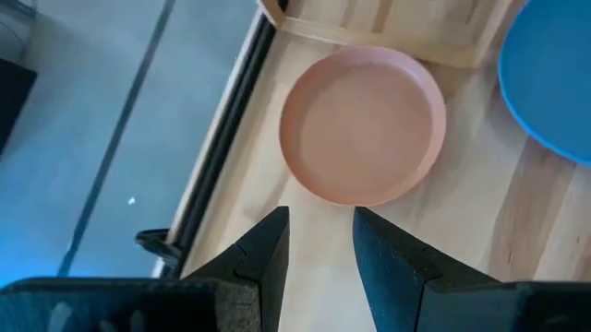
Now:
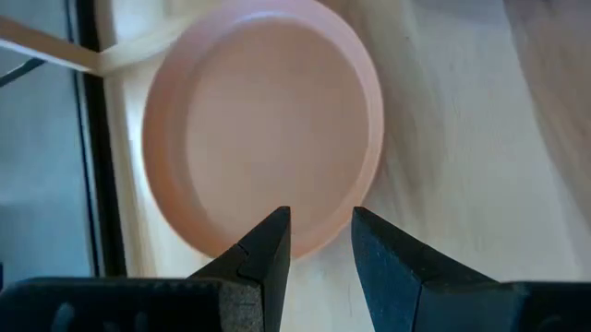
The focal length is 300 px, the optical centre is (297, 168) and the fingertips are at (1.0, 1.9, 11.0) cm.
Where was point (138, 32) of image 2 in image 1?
[317, 20]
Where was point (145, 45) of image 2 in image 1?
[317, 33]
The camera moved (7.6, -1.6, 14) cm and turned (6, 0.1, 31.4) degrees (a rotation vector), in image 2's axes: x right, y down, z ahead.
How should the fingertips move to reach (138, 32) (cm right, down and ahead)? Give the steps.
Match in image 1: (317, 20)
Lens distortion: small
With the camera's turn undone = (317, 20) rotated by (-6, -0.1, -31.4) degrees = (247, 67)
Shift in x = 247 - 138 = 109 px
Pixels from centre = 247 - 297 = -50 px
Depth = (focal length * move right - pixels from centre * move ahead) / shift = (300 * 7.6 - (-50) * 14) / 109 = (2280 - (-700)) / 109 = 2980 / 109 = 27.3 cm
Right of the camera ≈ -14.6 cm
Down from the camera ≈ -12.5 cm
Offset = (right, down, depth) - fingertips = (-14.6, -12.5, 27.3) - (1.0, 1.9, 11.0) = (-15.6, -14.4, 16.3) cm
Between the fingers? no
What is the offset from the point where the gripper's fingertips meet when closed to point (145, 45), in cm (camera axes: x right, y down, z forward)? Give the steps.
Match in image 1: (317, 33)
Lens distortion: small
With the camera's turn undone = (317, 33) rotated by (-6, -0.1, -31.4) degrees = (254, 77)
Shift in x = 254 - 145 = 109 px
Pixels from centre = 254 - 297 = -43 px
Depth = (focal length * move right - pixels from centre * move ahead) / shift = (300 * 7.6 - (-43) * 14) / 109 = (2280 - (-602)) / 109 = 2882 / 109 = 26.4 cm
Right of the camera ≈ -13.5 cm
Down from the camera ≈ -11.0 cm
Offset = (right, down, depth) - fingertips = (-13.5, -11.0, 26.4) - (1.0, 1.9, 11.0) = (-14.5, -12.9, 15.4) cm
Between the fingers? no
